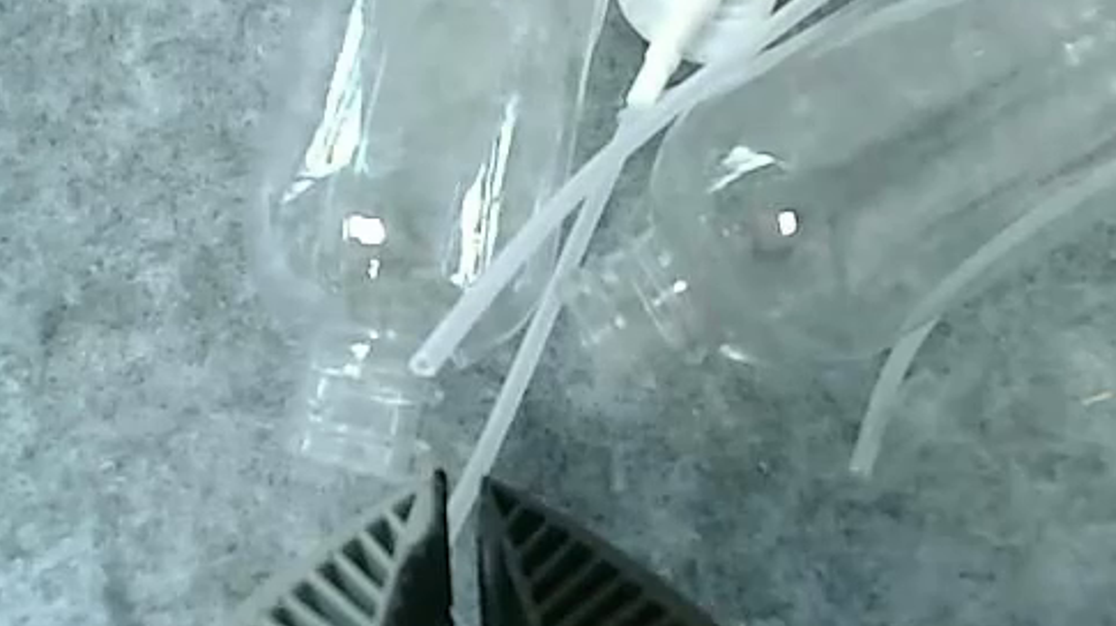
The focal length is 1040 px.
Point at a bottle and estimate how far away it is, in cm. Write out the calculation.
Location: (449, 17)
Edge pixels: (275, 100), (566, 169)
Apparent size = sqrt((566 - 275)^2 + (169 - 100)^2) = 299 px
Physical size ≈ 5.2 cm
Depth = focal length * physical size / apparent size = 1040 * 5.2 / 299 = 18.1 cm
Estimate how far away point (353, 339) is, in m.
0.165
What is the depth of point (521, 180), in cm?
16.9
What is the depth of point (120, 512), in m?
0.159
